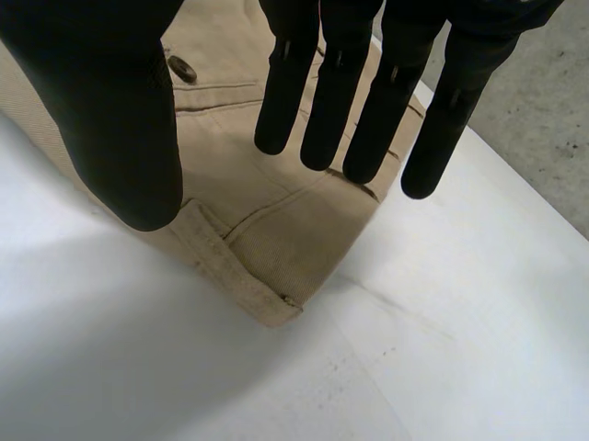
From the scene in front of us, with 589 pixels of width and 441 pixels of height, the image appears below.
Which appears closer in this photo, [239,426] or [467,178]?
[239,426]

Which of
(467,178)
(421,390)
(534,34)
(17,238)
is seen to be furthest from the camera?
(534,34)

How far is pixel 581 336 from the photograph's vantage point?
0.29 meters

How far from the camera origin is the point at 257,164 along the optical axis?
0.637ft

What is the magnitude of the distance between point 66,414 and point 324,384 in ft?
0.29

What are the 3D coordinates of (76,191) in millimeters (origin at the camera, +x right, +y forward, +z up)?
(-84, 141, 10)

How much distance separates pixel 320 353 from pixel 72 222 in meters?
0.11

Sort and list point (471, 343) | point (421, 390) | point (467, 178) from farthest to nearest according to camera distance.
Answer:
point (467, 178) → point (471, 343) → point (421, 390)

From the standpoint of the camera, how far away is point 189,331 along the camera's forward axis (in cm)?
12.8

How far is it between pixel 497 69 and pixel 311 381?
62.0 centimetres

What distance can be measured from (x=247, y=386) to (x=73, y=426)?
53 mm

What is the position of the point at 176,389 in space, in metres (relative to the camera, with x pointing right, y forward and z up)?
(-0.037, 0.116, -0.055)

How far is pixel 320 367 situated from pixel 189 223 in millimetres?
79

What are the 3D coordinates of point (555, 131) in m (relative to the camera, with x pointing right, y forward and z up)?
(0.399, 0.542, 0.130)

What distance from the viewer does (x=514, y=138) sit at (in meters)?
0.58

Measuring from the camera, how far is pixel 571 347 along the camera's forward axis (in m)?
0.27

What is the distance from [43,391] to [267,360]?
0.07m

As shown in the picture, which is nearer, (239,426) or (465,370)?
(239,426)

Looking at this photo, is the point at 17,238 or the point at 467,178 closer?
the point at 17,238

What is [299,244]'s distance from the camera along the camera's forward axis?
172mm

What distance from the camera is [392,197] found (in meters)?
0.28

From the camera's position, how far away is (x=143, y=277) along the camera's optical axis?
5.22 inches

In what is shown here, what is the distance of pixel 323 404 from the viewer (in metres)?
0.14
